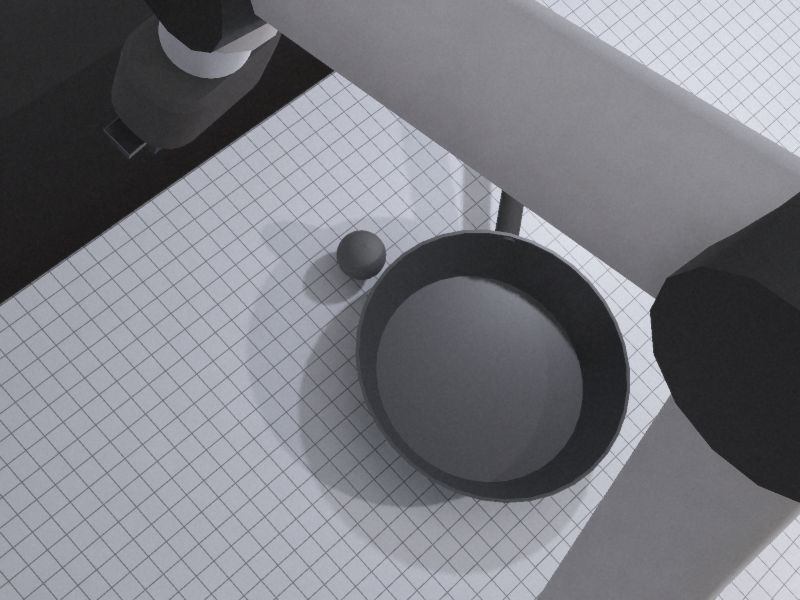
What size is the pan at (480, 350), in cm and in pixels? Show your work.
Actual span ≈ 23.8 cm
Opposite edges: (405, 252), (579, 479)
Apparent span = √((579 − 405)² + (479 − 252)²) = 286 px
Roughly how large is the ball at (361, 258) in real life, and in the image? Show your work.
Actual span ≈ 4.1 cm
Opposite edges: (361, 230), (361, 279)
Apparent span = 279 − 230 = 49 px
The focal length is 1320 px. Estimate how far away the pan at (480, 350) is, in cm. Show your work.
Distance from the camera = focal length × actual span / apparent span = 1320 × 23.8 / 286 = 109.8 cm
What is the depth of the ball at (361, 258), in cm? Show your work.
Distance from the camera = focal length × actual span / apparent span = 1320 × 4.1 / 49 = 110.4 cm
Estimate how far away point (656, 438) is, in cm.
52.5
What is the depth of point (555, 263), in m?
1.152
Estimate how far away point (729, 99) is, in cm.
131.6
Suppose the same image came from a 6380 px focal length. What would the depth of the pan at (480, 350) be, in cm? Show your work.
Distance from the camera = focal length × actual span / apparent span = 6380 × 23.8 / 286 = 530.9 cm
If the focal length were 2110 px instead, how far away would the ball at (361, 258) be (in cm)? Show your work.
Distance from the camera = focal length × actual span / apparent span = 2110 × 4.1 / 49 = 176.6 cm
